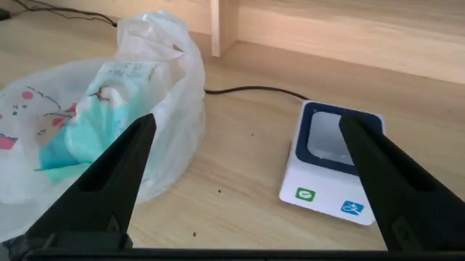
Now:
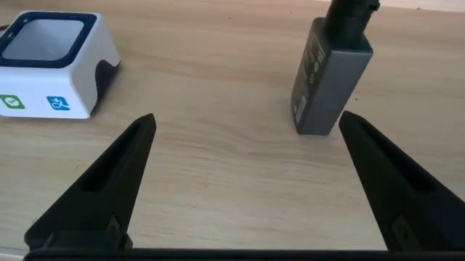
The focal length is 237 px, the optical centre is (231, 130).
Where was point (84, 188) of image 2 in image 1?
on the gripper
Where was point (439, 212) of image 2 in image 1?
on the gripper
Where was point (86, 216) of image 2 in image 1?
on the gripper
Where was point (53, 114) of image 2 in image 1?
[332, 214]
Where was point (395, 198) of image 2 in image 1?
on the gripper
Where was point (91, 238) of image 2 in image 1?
on the gripper
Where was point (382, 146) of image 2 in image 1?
on the gripper
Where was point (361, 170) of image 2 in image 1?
on the gripper
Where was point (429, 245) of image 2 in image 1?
on the gripper
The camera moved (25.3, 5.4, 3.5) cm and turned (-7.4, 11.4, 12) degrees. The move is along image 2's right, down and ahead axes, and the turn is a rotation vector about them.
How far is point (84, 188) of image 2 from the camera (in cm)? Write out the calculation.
Match in image 1: it moves with the camera, so can't triangulate
Depth ≈ 7.5 cm
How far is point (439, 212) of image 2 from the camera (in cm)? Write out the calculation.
Match in image 1: it moves with the camera, so can't triangulate
Depth ≈ 6.8 cm
